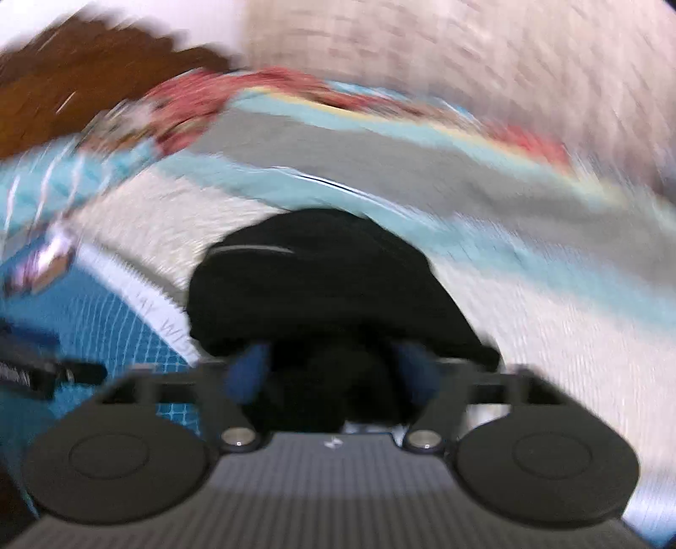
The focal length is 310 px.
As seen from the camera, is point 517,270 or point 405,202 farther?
point 405,202

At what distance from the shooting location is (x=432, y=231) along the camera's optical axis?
455 mm

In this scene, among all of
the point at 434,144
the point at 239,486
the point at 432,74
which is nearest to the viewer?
the point at 239,486

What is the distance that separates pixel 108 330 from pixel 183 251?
145mm

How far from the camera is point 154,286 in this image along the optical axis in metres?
0.308

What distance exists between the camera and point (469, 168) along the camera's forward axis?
1.720 ft

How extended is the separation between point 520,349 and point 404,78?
46.75 inches

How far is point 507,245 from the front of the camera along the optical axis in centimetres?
41.8

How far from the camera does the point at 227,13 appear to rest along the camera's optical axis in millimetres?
1119

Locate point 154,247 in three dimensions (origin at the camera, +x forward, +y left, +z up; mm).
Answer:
(367, 230, 32)

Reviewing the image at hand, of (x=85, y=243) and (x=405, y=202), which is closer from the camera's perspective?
(x=85, y=243)

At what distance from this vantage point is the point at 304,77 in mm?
1069

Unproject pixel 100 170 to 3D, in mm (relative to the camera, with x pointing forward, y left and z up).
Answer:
(639, 606, 267)

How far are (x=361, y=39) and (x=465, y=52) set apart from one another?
43.0 cm

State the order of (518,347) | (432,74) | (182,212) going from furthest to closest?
(432,74), (182,212), (518,347)

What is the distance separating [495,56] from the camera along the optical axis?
0.853 m

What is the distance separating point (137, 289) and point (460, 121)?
0.802 metres

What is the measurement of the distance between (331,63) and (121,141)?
0.937 m

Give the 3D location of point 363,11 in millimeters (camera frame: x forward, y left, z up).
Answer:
(970, -138, 1074)

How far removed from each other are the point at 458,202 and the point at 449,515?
0.509 metres

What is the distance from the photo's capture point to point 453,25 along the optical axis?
33.75 inches

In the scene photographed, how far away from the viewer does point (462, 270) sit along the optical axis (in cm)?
36.5

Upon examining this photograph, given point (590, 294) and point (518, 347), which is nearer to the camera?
point (518, 347)
